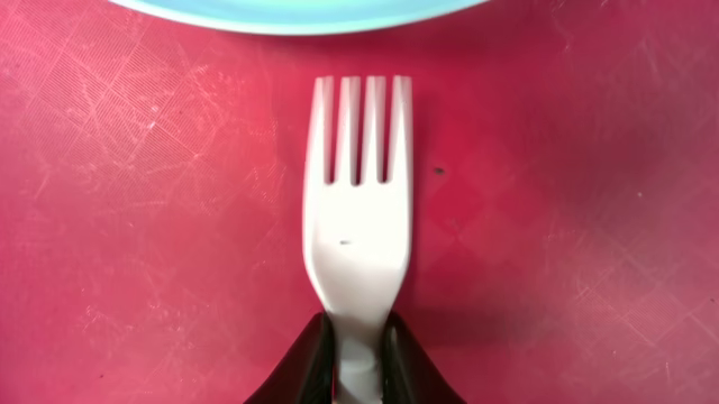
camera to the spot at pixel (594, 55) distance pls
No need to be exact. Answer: Approximately 8 cm
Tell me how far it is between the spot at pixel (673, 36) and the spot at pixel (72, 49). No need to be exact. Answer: Approximately 14 cm
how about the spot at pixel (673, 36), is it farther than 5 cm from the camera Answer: Yep
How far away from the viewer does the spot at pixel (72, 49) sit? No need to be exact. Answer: Approximately 8 cm
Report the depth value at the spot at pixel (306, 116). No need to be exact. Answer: Approximately 9 cm
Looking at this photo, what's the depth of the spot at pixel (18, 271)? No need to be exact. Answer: Approximately 9 cm
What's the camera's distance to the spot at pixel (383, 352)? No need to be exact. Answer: Approximately 9 cm
